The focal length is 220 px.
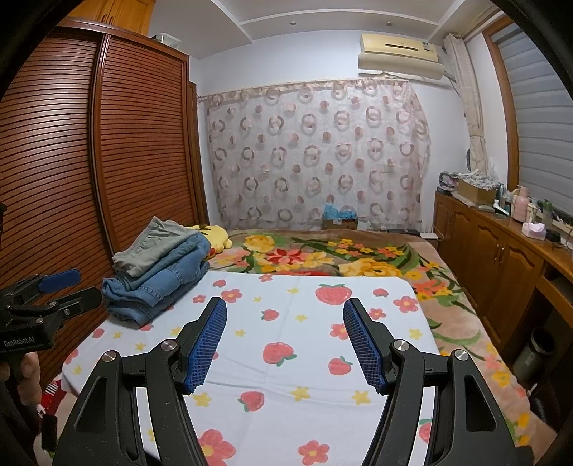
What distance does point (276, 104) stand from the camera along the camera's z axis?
6.192 ft

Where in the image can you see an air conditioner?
(397, 53)

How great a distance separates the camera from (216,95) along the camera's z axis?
1.943 meters

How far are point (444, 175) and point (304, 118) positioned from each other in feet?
4.685

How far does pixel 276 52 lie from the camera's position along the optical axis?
173.5cm

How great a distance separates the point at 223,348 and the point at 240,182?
208.1 cm

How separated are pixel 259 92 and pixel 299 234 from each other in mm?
1530

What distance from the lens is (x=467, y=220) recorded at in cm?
132.0

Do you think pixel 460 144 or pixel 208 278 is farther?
pixel 460 144

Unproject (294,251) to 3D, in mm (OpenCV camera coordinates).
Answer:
(48, 11, 1244)

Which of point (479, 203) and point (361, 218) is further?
point (361, 218)

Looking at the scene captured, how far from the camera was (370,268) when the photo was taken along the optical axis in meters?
1.071

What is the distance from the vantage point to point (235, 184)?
2.225m

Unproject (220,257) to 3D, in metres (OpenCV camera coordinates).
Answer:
(-0.348, 0.040, 1.203)

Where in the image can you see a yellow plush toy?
(215, 240)

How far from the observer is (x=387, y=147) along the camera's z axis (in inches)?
72.17

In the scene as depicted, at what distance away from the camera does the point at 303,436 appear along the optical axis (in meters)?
0.187

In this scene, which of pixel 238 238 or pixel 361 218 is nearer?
pixel 238 238

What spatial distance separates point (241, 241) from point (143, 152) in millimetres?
789

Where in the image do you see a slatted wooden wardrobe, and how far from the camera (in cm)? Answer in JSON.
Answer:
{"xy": [107, 143], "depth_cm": 66.2}
